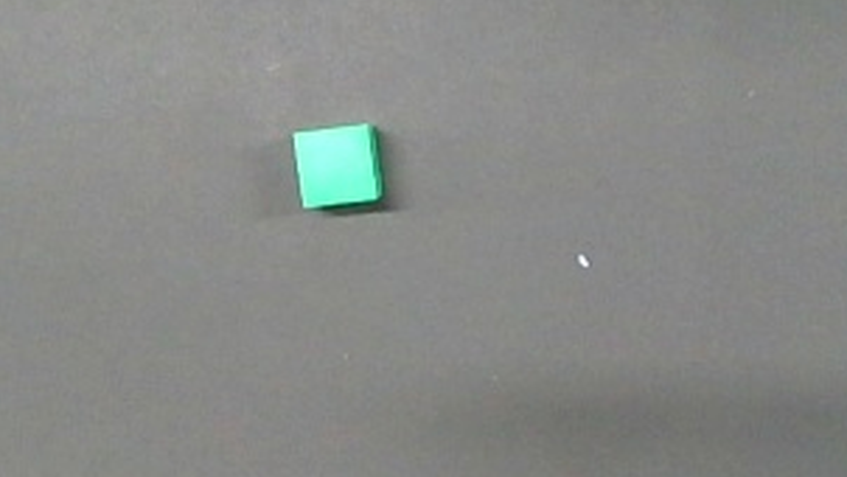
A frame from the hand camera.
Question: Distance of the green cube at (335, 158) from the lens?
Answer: 51.0 cm.

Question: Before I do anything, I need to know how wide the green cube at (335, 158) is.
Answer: 3.8 cm.

